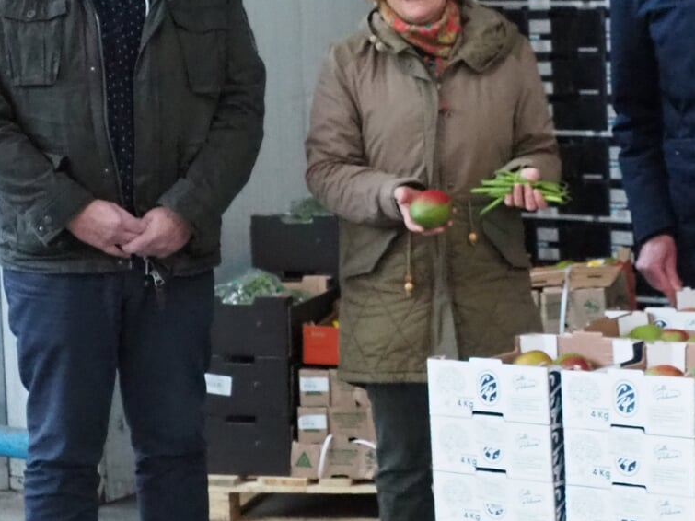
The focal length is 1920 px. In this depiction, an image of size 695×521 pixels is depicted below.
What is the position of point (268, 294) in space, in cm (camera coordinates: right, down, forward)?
(-27, 11, 660)

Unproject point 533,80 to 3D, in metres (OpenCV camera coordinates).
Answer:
(0.46, -0.45, 4.77)

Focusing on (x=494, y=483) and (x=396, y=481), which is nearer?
(x=494, y=483)

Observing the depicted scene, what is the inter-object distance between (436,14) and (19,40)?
3.21ft

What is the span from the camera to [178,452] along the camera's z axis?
15.7 feet

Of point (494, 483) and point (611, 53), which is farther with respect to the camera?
point (611, 53)

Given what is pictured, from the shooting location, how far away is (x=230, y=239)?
7.19 m

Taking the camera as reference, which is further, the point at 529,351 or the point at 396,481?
the point at 396,481

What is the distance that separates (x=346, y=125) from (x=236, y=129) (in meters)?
0.28

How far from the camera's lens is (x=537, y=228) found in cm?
812

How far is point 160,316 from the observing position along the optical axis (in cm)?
469

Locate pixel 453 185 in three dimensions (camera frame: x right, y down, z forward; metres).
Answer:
(0.26, -0.18, 4.65)

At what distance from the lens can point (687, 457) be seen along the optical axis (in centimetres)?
341

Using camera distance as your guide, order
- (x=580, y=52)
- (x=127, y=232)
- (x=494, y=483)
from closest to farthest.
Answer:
(x=494, y=483), (x=127, y=232), (x=580, y=52)

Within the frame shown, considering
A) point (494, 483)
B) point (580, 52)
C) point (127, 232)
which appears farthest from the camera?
point (580, 52)

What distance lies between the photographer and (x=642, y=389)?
135 inches

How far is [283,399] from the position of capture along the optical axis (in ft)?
21.2

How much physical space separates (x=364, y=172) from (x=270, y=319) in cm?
194

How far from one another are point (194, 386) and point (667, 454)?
1653 mm

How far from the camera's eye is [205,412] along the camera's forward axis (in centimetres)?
653

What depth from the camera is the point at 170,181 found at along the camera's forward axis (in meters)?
4.67

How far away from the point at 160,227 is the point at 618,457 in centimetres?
146

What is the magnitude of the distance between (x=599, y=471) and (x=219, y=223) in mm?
1567
